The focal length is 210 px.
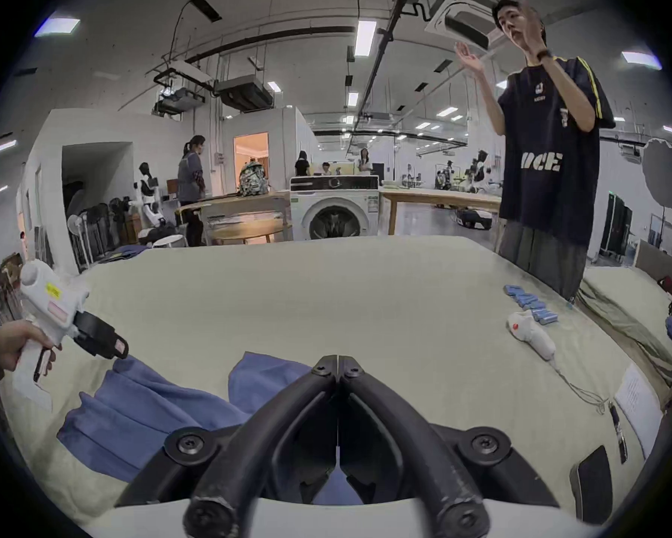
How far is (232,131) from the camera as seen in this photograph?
16.605ft

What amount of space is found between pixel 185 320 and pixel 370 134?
26.998ft

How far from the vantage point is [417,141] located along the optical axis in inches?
257.40

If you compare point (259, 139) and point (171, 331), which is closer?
point (171, 331)

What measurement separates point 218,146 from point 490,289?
22.973 ft

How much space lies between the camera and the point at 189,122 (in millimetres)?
4152

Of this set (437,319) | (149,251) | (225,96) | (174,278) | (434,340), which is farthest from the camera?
(225,96)

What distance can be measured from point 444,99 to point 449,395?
873.0 centimetres

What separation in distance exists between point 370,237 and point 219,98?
6.970m

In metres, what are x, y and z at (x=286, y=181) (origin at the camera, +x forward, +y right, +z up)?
(5.804, -1.450, 2.566)

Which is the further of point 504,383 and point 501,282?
point 501,282

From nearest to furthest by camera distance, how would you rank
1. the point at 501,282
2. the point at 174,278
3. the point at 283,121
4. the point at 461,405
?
1. the point at 461,405
2. the point at 501,282
3. the point at 174,278
4. the point at 283,121

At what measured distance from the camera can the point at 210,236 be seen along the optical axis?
1.682 m

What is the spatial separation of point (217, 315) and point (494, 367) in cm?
54.9

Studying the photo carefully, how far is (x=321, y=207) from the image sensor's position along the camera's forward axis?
1.357m

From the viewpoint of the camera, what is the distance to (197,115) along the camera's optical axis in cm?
412.6

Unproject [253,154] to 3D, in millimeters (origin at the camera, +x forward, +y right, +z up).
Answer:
(5806, -2648, 3642)

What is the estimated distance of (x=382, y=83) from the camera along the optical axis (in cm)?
588.4

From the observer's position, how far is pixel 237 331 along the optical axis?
0.379m

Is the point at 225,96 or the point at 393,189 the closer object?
the point at 393,189

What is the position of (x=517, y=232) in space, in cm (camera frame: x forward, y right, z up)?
(56.7, 64.5, 12.5)

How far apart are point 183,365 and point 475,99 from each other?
7.651 m

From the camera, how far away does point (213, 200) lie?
1566mm
